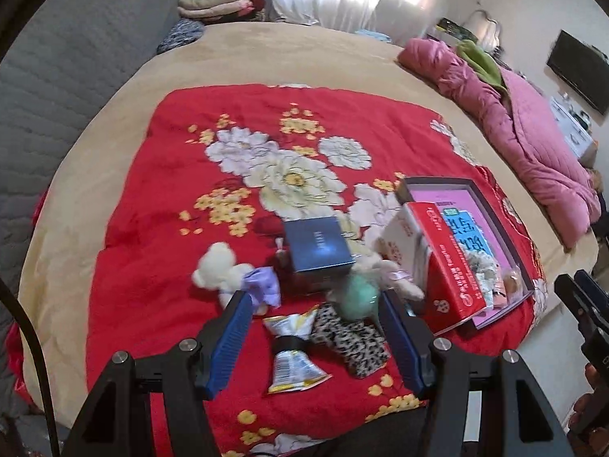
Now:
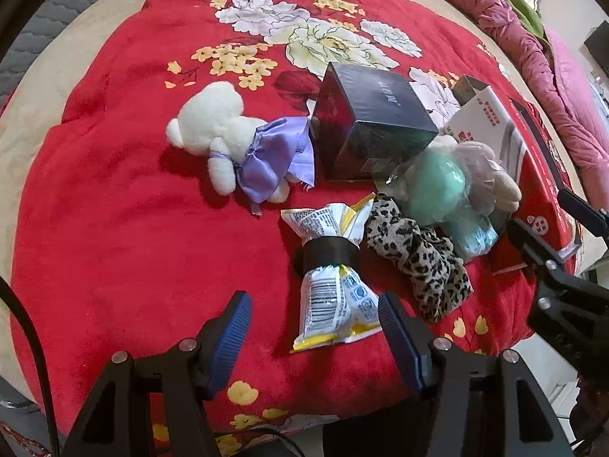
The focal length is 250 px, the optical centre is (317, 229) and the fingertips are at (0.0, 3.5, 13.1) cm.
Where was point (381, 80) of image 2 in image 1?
[318, 230]
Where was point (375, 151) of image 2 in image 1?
[316, 279]
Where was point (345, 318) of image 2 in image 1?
[297, 376]
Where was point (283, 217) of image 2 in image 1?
[264, 323]
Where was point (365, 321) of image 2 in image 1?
[310, 378]
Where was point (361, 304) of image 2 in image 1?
[305, 369]
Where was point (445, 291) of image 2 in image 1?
[368, 359]
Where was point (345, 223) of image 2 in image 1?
[298, 326]
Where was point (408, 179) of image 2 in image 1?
[339, 293]
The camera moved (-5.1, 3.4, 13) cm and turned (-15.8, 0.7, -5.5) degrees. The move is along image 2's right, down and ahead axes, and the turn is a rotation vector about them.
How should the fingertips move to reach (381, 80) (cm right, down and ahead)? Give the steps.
Same point in image 1: (318, 230)
Lens distortion: too large to triangulate
Depth ≈ 16.8 cm
Right of the camera ≈ 5.1 cm
Down from the camera ≈ -11.9 cm
From the fingertips = (right, down, depth) − fingertips = (5.1, -11.9, 16.8) − (0.0, 3.5, 13.1) = (5.1, -15.4, 3.7) cm
Between the fingers? no
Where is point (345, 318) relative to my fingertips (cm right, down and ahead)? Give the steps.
Same point in image 1: (297, 376)
Lens distortion: too large to triangulate
Depth ≈ 12.9 cm
Right of the camera ≈ 1.5 cm
Down from the camera ≈ 4.8 cm
From the fingertips = (right, down, depth) − fingertips = (1.5, 4.8, 12.9) − (0.0, 3.5, 13.1) = (1.5, 1.3, -0.2) cm
Between the fingers? maybe
